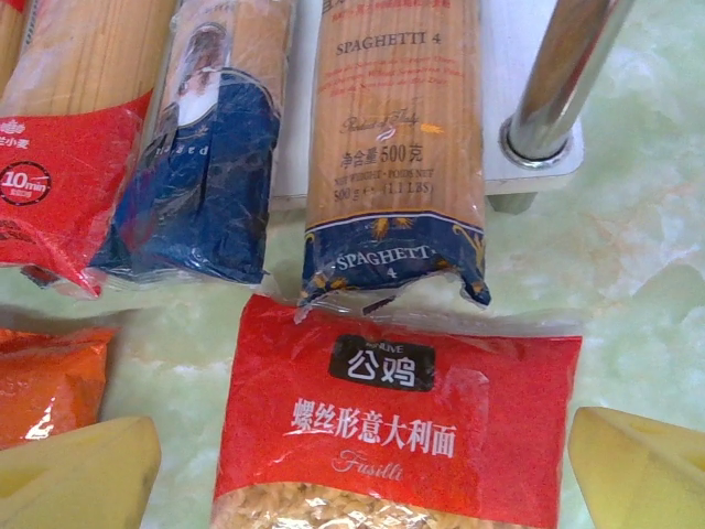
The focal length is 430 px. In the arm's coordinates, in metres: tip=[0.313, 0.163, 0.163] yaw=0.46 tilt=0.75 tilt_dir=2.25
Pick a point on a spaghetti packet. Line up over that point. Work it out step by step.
Spaghetti packet: at (394, 219)
Going straight down, the gripper lands at: (409, 413)
Gap right in the picture ≈ 0.004 m
Gap up in the picture ≈ 0.071 m
Picture right, in the arm's axes = (cos(yaw), sin(yaw)) = (cos(0.46), sin(0.46)) = (0.896, 0.444)
Picture up, in the arm's axes = (-sin(yaw), cos(yaw)) = (-0.444, 0.896)
Move = gap right * picture right + gap up * picture up = 0.004 * (0.896, 0.444) + 0.071 * (-0.444, 0.896) = (-0.028, 0.065) m
Target = tip + move = (0.313, 0.163) + (-0.028, 0.065) = (0.285, 0.228) m
Length of the move = sqrt((-0.028)^2 + 0.065^2) = 0.071 m
Lined up before moving (within 0.02 m)? 0.071 >= 0.02, so no
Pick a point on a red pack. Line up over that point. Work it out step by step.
Red pack: at (368, 424)
Going straight down, the gripper lands at: (409, 413)
Gap right in the picture ≈ -0.019 m
Gap up in the picture ≈ -0.004 m
Picture right, in the arm's axes = (cos(yaw), sin(yaw)) = (cos(0.46), sin(0.46)) = (0.896, 0.444)
Picture up, in the arm's axes = (-sin(yaw), cos(yaw)) = (-0.444, 0.896)
Move = gap right * picture right + gap up * picture up = -0.019 * (0.896, 0.444) + (-0.004) * (-0.444, 0.896) = (-0.015, -0.012) m
Target = tip + move = (0.313, 0.163) + (-0.015, -0.012) = (0.298, 0.151) m
Length of the move = sqrt((-0.015)^2 + (-0.012)^2) = 0.019 m
Lined up before moving (within 0.02 m)? 0.019 < 0.02, so yes
